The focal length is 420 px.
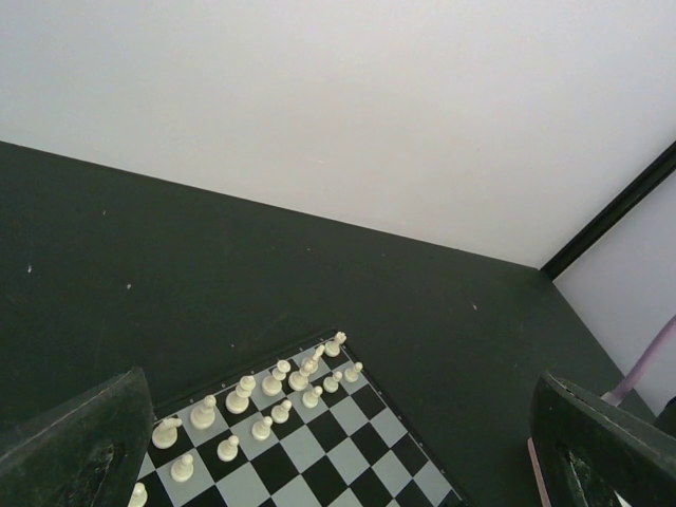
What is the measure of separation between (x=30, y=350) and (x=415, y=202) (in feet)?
1.89

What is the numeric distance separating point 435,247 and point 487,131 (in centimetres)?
22.4

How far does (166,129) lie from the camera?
535 mm

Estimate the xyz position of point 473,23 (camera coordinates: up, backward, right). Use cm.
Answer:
(30.1, -52.9, 17.3)

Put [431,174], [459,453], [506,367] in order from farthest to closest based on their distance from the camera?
[431,174]
[506,367]
[459,453]

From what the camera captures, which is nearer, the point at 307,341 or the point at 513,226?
the point at 307,341

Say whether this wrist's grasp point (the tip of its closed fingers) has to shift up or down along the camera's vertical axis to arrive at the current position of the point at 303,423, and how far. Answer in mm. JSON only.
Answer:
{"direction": "down", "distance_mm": 118}

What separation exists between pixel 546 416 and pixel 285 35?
511 mm

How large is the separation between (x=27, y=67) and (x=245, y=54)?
237 millimetres

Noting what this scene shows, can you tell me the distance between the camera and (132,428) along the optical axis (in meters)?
0.09

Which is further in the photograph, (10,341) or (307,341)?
(307,341)

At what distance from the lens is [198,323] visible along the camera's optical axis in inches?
16.53

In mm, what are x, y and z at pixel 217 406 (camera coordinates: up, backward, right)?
(-127, -350, -104)

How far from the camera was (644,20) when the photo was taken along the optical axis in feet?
1.91

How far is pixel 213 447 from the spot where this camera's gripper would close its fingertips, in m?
0.28

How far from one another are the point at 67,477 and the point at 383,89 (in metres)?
0.57

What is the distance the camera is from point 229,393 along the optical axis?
1.200 feet

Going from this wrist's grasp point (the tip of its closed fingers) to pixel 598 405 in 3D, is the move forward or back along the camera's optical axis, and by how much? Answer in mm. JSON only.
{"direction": "back", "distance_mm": 21}

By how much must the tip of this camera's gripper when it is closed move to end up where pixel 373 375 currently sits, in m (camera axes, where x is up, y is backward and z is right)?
(-0.103, -0.380, 0.038)

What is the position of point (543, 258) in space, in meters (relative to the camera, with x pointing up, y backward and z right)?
(-0.003, -0.935, 0.463)

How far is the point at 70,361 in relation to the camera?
1.107 ft

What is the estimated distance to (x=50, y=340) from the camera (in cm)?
34.2

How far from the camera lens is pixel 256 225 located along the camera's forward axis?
580 millimetres

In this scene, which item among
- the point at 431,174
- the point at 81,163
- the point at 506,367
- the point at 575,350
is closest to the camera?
the point at 81,163

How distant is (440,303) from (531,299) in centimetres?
26.6

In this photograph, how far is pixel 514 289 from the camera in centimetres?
79.4

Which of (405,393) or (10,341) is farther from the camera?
(405,393)
